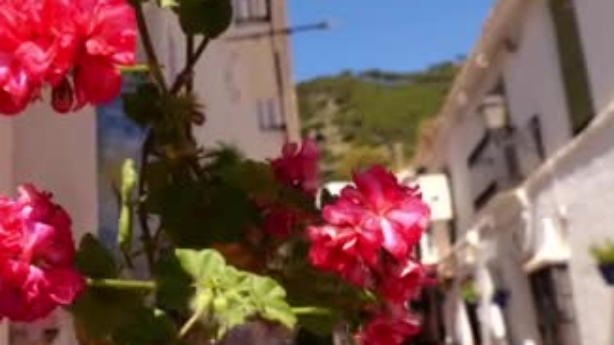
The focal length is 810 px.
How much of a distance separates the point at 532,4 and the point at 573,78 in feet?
6.03

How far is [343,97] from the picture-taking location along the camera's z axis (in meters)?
58.9

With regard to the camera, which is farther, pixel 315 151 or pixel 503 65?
pixel 503 65

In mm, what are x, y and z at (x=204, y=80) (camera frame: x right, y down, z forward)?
(-601, -539, 4726)

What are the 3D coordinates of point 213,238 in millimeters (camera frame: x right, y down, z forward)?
(-118, 84, 1022)

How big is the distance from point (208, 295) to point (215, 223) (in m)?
0.17

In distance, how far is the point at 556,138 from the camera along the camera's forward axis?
40.8 feet

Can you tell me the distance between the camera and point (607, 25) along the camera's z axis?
1018 centimetres

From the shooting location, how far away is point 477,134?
57.8 feet

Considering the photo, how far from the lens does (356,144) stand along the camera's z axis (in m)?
49.6

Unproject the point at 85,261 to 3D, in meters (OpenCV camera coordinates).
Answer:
(-0.26, 0.10, 0.93)

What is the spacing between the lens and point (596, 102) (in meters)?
10.8

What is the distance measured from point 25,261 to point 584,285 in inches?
452

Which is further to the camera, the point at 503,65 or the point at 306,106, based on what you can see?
the point at 306,106

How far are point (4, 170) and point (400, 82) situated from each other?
2409 inches

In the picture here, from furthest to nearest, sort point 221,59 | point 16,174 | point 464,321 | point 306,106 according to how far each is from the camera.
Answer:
point 306,106, point 464,321, point 221,59, point 16,174

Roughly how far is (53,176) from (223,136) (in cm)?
345

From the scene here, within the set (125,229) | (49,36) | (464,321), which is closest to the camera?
(49,36)

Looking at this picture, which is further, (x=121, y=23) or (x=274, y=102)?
(x=274, y=102)

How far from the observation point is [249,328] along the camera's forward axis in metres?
2.16

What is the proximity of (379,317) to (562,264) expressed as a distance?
1215cm

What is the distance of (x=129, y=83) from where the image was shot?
2423mm

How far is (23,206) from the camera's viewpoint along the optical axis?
815 millimetres
